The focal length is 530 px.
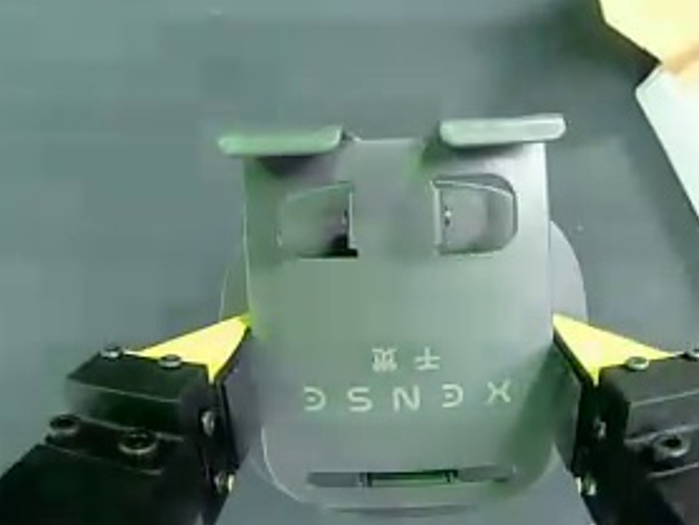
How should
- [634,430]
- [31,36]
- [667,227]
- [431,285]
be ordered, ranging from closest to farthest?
1. [634,430]
2. [431,285]
3. [667,227]
4. [31,36]

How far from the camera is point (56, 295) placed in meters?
0.32

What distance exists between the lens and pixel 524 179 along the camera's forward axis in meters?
0.10

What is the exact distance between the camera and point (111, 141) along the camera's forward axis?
0.31m

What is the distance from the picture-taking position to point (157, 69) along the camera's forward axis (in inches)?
12.13

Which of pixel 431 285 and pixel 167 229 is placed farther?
pixel 167 229

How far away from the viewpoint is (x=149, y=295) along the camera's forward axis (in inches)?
12.19

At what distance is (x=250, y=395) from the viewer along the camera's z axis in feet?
0.35

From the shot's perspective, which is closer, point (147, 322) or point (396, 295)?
point (396, 295)

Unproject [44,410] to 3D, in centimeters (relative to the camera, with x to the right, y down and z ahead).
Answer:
(-21.0, 11.6, 31.8)

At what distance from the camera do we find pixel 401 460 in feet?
0.36

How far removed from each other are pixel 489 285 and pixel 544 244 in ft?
0.04

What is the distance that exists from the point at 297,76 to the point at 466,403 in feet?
0.81

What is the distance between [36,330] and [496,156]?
0.33m

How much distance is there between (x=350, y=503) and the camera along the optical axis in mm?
112

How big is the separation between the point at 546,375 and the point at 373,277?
0.04m

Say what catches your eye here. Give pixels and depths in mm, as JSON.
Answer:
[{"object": "phone stand", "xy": [398, 292], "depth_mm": 104}]

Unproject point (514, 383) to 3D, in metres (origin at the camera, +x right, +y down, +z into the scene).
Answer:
(0.033, 0.026, 0.105)
